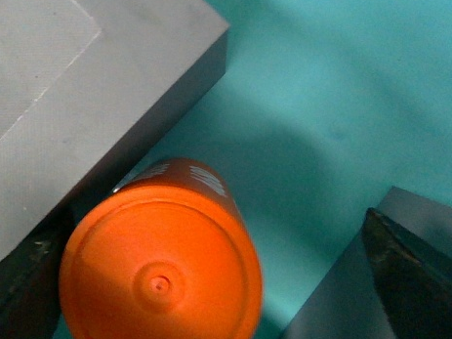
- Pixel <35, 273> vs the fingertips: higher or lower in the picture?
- lower
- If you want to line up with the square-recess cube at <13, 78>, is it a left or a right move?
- left
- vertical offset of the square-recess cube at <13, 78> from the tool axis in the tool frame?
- 1.2 inches up
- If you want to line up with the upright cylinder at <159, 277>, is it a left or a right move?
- left
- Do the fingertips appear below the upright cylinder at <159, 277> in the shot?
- no
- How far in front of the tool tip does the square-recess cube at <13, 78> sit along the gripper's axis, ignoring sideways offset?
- 0.6 inches
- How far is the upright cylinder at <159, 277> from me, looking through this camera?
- 3.3 inches
